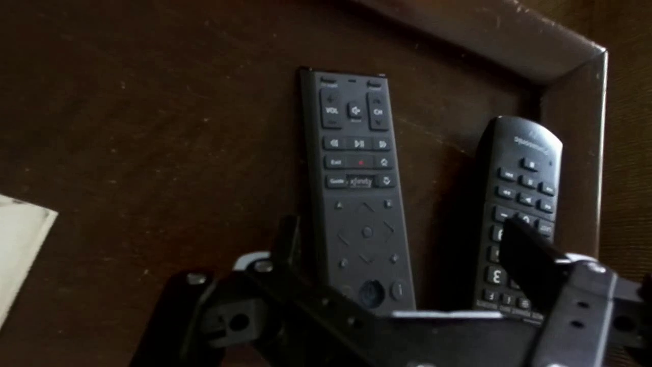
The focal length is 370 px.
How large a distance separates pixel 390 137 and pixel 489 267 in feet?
0.266

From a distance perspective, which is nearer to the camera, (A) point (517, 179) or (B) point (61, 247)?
(B) point (61, 247)

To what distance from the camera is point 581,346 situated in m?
0.076

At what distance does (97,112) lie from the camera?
159mm

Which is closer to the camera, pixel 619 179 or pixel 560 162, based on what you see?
pixel 560 162

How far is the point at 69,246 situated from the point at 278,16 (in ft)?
0.470

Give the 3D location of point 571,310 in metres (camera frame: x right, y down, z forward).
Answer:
(0.058, 0.030, 0.089)

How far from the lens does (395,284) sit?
0.558ft

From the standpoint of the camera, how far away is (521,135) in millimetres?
206

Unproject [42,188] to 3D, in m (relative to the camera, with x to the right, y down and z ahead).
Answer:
(-0.114, 0.001, 0.149)

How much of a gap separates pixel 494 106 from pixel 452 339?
0.187 meters

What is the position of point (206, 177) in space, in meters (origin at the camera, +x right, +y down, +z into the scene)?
(-0.056, -0.003, 0.171)

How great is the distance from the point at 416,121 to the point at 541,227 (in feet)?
0.289

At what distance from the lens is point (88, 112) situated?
0.158 m

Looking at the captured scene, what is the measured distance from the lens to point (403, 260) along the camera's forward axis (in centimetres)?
17.4

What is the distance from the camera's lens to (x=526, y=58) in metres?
0.233

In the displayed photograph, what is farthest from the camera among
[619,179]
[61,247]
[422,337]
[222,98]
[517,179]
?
[619,179]

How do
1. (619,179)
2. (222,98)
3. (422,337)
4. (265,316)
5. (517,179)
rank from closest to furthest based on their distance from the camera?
1. (422,337)
2. (265,316)
3. (222,98)
4. (517,179)
5. (619,179)

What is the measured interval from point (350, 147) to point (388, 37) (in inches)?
3.19

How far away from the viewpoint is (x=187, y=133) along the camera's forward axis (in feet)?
0.561

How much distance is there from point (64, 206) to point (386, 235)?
13.7 centimetres

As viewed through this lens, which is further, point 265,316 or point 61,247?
point 61,247

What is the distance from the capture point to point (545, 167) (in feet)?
0.683
